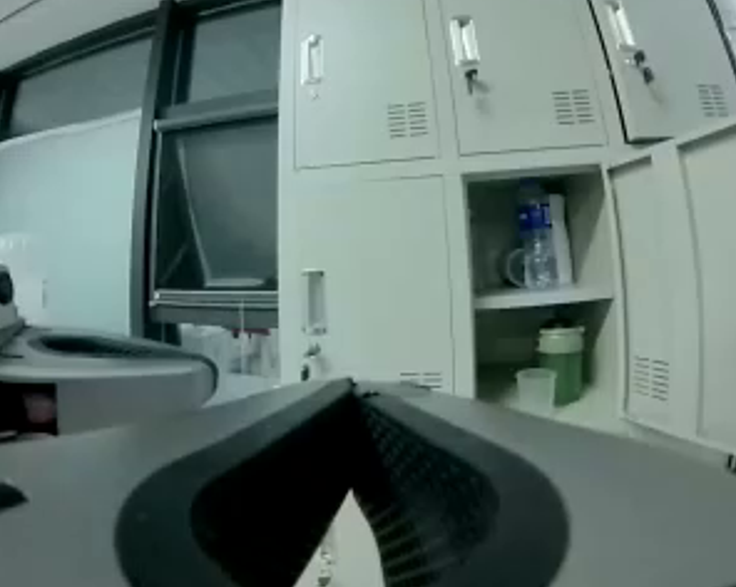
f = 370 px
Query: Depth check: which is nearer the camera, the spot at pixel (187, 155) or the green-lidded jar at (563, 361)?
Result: the green-lidded jar at (563, 361)
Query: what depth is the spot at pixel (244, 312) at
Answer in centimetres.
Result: 150.3 centimetres
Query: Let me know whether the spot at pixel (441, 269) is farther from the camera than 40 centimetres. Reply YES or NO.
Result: YES
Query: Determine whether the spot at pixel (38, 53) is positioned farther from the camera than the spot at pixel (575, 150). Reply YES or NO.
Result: YES
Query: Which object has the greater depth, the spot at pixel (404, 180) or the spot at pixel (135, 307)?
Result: the spot at pixel (135, 307)
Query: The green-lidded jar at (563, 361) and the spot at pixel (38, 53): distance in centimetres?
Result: 314.4 centimetres
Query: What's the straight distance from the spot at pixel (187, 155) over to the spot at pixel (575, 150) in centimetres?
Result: 153.6 centimetres
